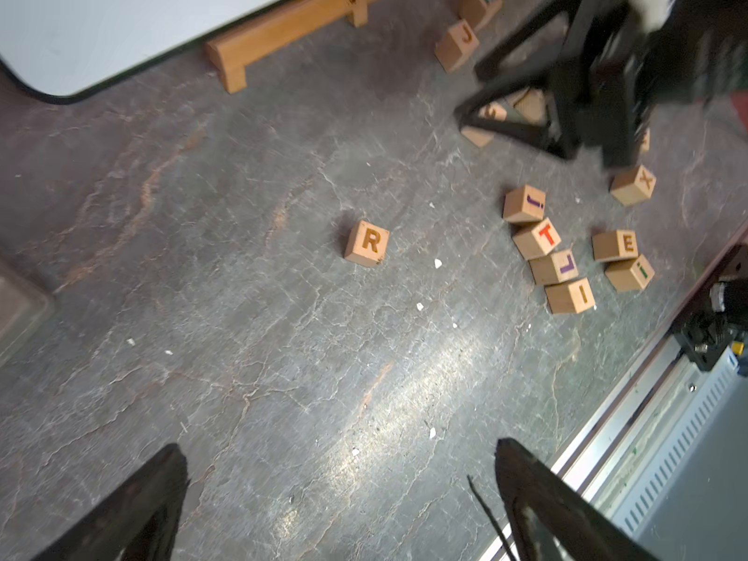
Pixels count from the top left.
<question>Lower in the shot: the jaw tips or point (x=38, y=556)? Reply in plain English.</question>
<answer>In the shot, point (x=38, y=556) appears lower than the jaw tips.</answer>
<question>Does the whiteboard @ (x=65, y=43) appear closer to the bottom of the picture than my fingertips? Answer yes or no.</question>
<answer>No.</answer>
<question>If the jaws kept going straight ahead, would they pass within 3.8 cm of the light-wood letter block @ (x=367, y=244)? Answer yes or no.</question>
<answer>Yes</answer>
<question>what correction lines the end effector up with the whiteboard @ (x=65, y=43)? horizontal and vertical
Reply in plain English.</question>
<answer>Needs 17.1 cm to the left and 12.2 cm up to point at the whiteboard.</answer>
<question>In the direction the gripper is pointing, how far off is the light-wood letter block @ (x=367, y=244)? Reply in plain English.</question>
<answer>That'd be 20.3 cm.</answer>
